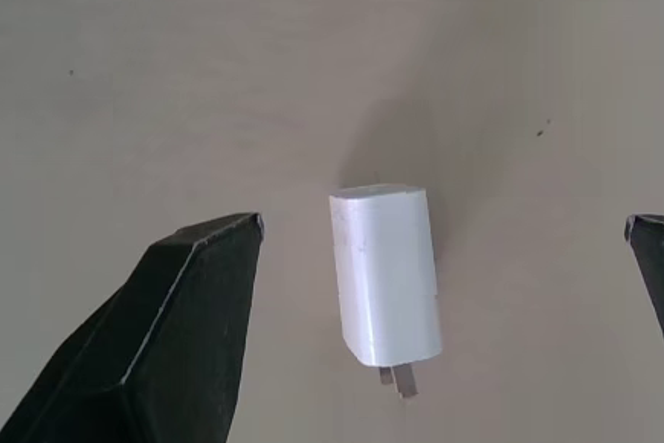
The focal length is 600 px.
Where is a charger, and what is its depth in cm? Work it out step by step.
Position in the image: (385, 274)
Edge pixels: (339, 296), (437, 286)
Apparent span = sqrt((437 - 339)^2 + (296 - 286)^2) = 99 px
Real span ≈ 2.7 cm
Depth = focal length * real span / apparent span = 600 * 2.7 / 99 = 16.4 cm
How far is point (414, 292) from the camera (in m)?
0.165
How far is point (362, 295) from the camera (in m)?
0.163
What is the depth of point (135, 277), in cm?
7.1
